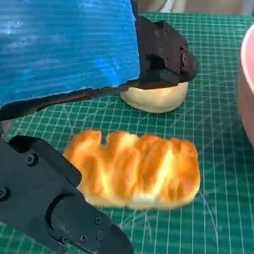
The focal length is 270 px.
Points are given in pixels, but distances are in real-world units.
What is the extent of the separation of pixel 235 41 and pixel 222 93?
0.107 meters

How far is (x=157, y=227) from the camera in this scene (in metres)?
0.211

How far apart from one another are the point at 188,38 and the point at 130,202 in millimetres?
261

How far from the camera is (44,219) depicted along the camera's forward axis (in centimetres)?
8.5

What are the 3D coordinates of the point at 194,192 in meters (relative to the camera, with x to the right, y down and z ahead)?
(0.050, 0.049, 0.193)

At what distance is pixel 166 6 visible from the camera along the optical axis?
0.646m

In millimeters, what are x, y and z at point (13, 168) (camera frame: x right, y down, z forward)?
(-33, 12, 79)

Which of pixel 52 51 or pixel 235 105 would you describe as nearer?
pixel 52 51

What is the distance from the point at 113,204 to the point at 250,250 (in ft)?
0.359

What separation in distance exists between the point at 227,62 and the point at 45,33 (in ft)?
1.019

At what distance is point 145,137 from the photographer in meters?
0.221

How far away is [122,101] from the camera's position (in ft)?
0.993

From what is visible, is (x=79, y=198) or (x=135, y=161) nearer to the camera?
(x=79, y=198)

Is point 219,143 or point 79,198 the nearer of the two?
point 79,198

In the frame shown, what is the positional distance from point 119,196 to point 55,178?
11.5 centimetres

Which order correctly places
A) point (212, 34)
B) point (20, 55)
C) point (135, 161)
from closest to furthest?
point (20, 55) → point (135, 161) → point (212, 34)

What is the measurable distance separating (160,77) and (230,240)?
15.4 centimetres

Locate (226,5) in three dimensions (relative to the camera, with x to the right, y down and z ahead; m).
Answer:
(0.604, -0.735, 1.576)

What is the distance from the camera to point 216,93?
0.298 metres

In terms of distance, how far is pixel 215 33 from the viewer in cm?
37.2

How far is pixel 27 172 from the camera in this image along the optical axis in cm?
8.2

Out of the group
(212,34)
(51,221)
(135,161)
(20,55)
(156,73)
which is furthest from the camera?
(212,34)

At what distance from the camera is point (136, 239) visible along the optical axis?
0.207 metres
